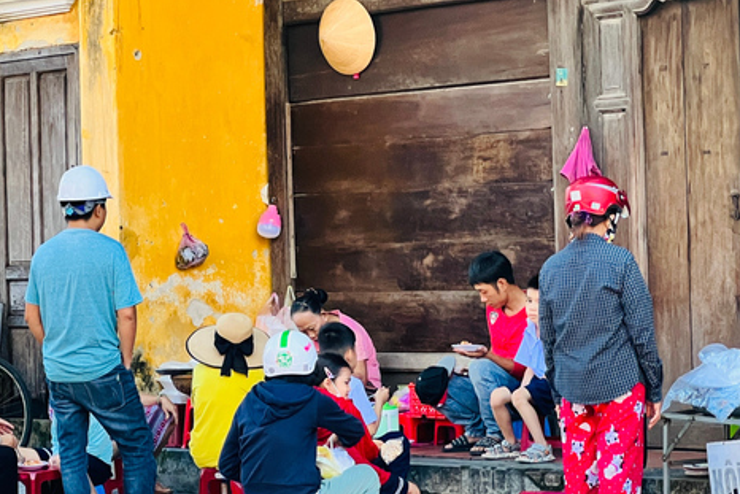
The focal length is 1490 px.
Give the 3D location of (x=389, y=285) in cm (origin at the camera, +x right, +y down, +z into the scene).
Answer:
(14, 27, 1073)

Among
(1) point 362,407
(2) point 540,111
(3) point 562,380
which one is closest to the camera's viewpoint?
(3) point 562,380

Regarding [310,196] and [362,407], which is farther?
[310,196]

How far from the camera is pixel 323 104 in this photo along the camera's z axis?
36.1 ft

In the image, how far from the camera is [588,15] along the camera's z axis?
9571 mm

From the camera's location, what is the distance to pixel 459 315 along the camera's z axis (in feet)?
34.1

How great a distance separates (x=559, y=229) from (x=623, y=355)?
10.5 ft

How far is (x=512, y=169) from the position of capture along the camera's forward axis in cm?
1007

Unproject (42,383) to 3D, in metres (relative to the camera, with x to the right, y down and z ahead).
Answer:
(-2.49, 1.04, 11.32)

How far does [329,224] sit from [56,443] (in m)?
3.13

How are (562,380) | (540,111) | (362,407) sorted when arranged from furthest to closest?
1. (540,111)
2. (362,407)
3. (562,380)

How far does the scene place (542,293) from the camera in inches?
276

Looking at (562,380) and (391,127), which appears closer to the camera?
(562,380)

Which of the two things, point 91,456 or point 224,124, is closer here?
point 91,456

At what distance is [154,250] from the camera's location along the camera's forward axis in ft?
35.3

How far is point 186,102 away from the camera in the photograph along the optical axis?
10965mm

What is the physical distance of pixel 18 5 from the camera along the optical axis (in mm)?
11089

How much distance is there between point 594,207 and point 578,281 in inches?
13.7

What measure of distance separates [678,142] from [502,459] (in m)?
2.24

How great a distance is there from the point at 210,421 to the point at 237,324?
57 centimetres

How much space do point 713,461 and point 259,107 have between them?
16.9 ft

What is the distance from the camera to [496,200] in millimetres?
10173

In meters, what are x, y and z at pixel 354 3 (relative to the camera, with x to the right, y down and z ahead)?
(-0.11, -1.74, 10.65)
